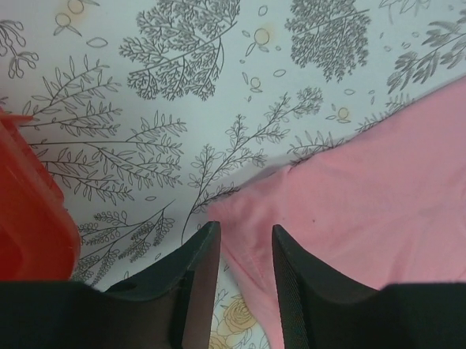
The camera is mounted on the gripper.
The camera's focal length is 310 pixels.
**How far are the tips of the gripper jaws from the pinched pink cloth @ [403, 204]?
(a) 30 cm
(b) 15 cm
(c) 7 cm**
b

